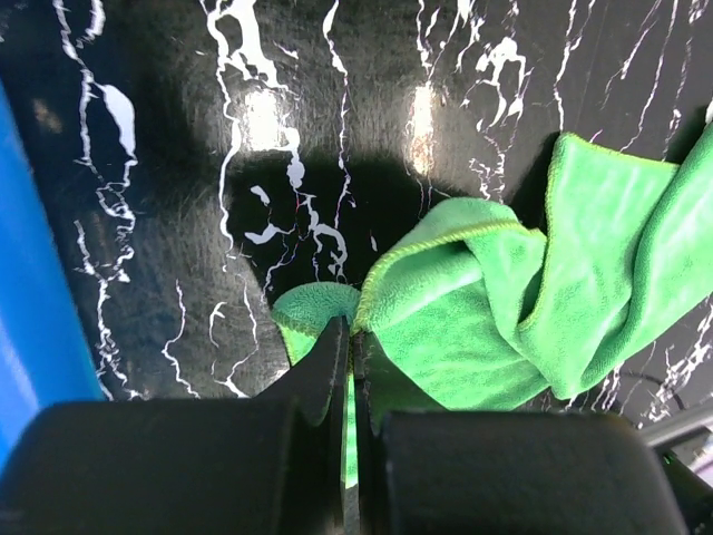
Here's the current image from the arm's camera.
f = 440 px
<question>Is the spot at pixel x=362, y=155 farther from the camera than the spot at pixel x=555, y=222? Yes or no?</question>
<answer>No</answer>
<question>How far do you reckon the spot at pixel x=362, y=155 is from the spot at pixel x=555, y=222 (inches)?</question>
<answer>5.6 inches</answer>
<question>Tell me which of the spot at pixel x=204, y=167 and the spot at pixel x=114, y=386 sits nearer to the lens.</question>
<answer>The spot at pixel x=204, y=167</answer>
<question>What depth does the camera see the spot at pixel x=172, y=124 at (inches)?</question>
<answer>7.0 inches</answer>
